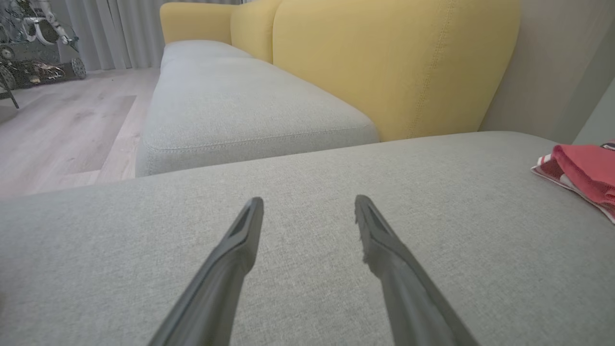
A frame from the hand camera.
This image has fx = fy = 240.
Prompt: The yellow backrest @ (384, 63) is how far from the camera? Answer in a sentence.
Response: The depth is 0.61 m.

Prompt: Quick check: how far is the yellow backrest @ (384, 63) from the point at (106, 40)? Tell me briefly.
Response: Best guess: 3.41 m.

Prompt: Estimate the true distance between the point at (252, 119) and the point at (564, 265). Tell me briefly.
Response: Roughly 0.50 m in a straight line.

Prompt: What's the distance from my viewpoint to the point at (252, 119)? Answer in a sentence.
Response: I'd say 0.50 m.

